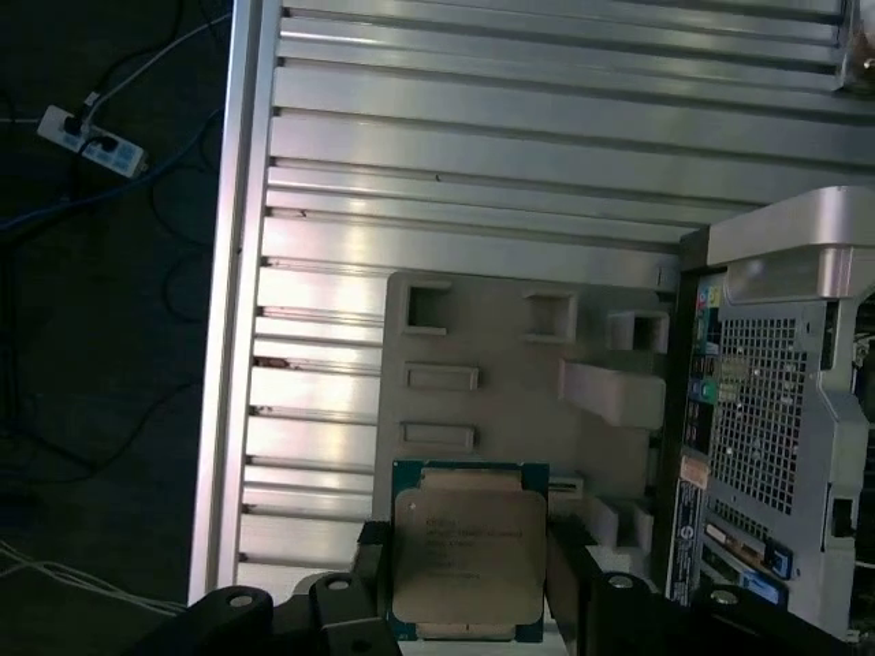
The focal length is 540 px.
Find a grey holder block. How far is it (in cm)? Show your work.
Pixel: (626, 399)
Edge pixels: (606, 421), (615, 370)
Apparent size = sqrt((615 - 606)^2 + (421 - 370)^2) = 52 px
Actual size: about 2.9 cm
Depth = focal length * actual size / apparent size = 540 * 2.9 / 52 = 30.1 cm
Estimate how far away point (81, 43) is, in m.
1.224
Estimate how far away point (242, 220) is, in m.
0.434
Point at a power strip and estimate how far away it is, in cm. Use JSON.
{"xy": [126, 160], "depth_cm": 121.3}
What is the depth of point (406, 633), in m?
0.151
